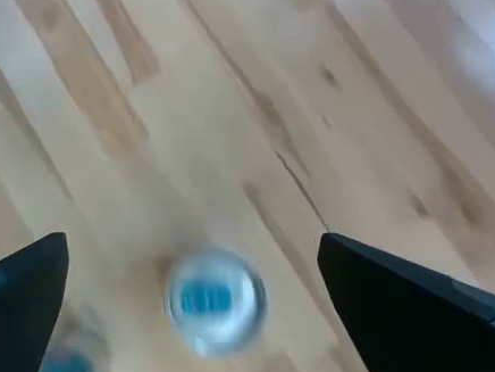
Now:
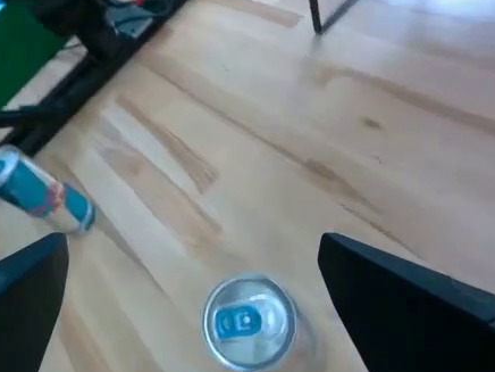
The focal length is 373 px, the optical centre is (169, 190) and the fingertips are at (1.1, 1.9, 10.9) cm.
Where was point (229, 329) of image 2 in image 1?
[198, 305]
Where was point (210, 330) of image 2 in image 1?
[172, 297]
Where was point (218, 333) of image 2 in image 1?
[182, 305]
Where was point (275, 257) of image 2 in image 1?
[200, 186]
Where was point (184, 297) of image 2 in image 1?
[94, 206]
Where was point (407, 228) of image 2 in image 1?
[323, 194]
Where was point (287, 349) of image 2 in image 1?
[252, 337]
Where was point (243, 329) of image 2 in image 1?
[212, 308]
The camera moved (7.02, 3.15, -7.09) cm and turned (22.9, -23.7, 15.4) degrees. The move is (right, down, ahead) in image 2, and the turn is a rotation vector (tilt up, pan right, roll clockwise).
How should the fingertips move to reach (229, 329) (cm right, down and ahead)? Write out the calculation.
Same point in image 1: (198, 305)
Lens distortion: small
Without the rotation = (198, 305) rotated by (-22.9, 23.7, -15.4) degrees = (475, 500)
Parallax in x = 475 - 229 = 246 px
Pixels from centre = 475 - 169 = 306 px
Depth = (focal length * move right - pixels from centre * move ahead) / parallax = (373 * 7.02 - 306 * (-7.09)) / 246 = (2618.46 - (-2169.54)) / 246 = 4788 / 246 = 19.5 cm
Right of the camera = (x - centre x) * depth / focal length = (229 - 169) * 19.5 / 373 = 3.1 cm
Down from the camera = (y - centre y) * depth / focal length = (329 - 190) * 19.5 / 373 = 7.3 cm
Offset = (right, down, depth) - fingertips = (3.1, 7.3, 19.5) - (1.1, 1.9, 10.9) = (2.0, 5.4, 8.6) cm
Between the fingers? no
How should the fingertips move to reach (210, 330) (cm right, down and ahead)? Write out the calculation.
Same point in image 1: (172, 297)
Lens distortion: small
Without the rotation = (172, 297) rotated by (-22.9, 23.7, -15.4) degrees = (427, 488)
Parallax in x = 427 - 210 = 217 px
Pixels from centre = 427 - 169 = 258 px
Depth = (focal length * move right - pixels from centre * move ahead) / parallax = (373 * 7.02 - 258 * (-7.09)) / 217 = (2618.46 - (-1829.22)) / 217 = 4447.68 / 217 = 20.5 cm
Right of the camera = (x - centre x) * depth / focal length = (210 - 169) * 20.5 / 373 = 2.3 cm
Down from the camera = (y - centre y) * depth / focal length = (330 - 190) * 20.5 / 373 = 7.7 cm
Offset = (right, down, depth) - fingertips = (2.3, 7.7, 20.5) - (1.1, 1.9, 10.9) = (1.2, 5.8, 9.6) cm
Between the fingers? no
